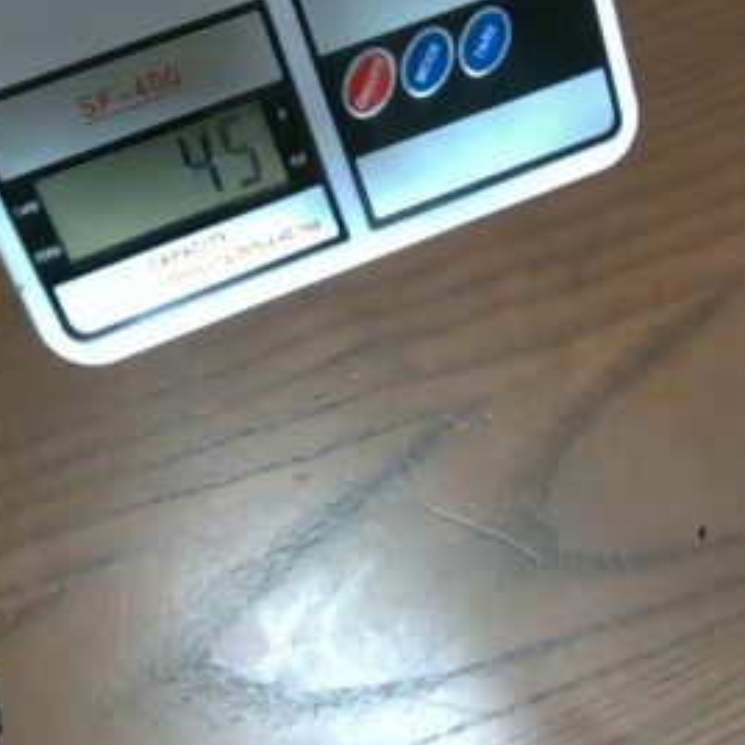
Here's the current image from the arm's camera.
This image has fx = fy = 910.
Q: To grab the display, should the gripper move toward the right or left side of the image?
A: left
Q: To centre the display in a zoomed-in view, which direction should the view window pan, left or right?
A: left
